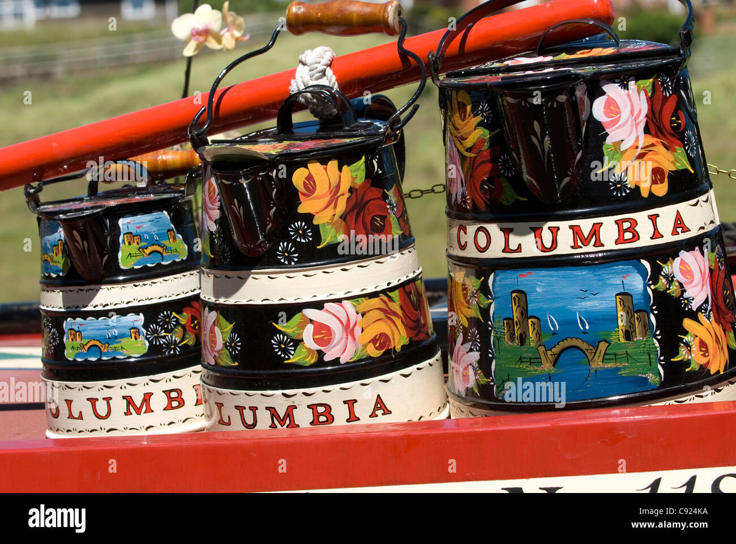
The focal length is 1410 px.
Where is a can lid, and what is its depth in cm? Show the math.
Position in the image: (568, 60)
Endpoints: (440, 83), (676, 47)
Apparent span = sqrt((676 - 440)^2 + (83 - 47)^2) = 239 px
Actual span: about 22.1 cm
Depth = focal length * actual span / apparent span = 1410 * 22.1 / 239 = 130.4 cm
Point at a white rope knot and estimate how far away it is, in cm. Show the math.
Position in the image: (315, 76)
Endpoints: (314, 49), (317, 118)
Apparent span = sqrt((317 - 314)^2 + (118 - 49)^2) = 69 px
Actual span: about 7.2 cm
Depth = focal length * actual span / apparent span = 1410 * 7.2 / 69 = 147.1 cm
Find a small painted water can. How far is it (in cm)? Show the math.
Position in the image: (314, 274)
Endpoints: (302, 91), (323, 424)
Apparent span = sqrt((323 - 302)^2 + (424 - 91)^2) = 334 px
Actual span: about 32.1 cm
Depth = focal length * actual span / apparent span = 1410 * 32.1 / 334 = 135.5 cm
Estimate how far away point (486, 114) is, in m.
1.29
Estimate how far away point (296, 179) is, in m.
1.32
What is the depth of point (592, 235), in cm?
126.9
